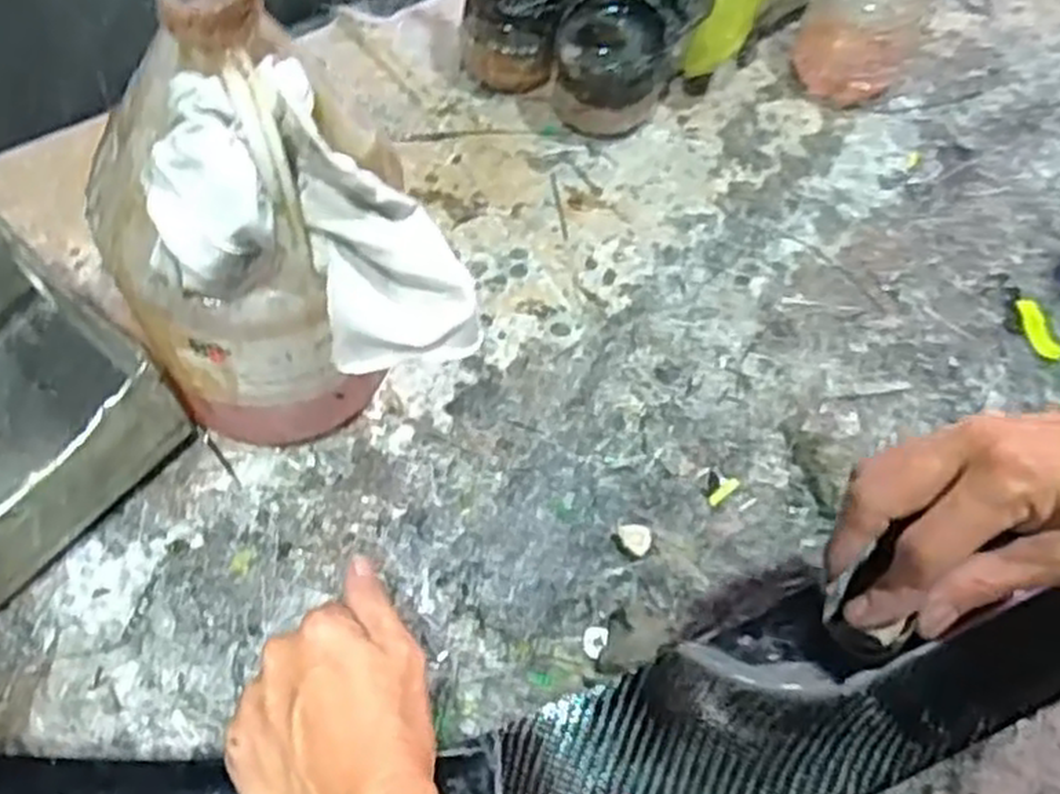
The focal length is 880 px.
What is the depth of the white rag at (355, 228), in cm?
39.4
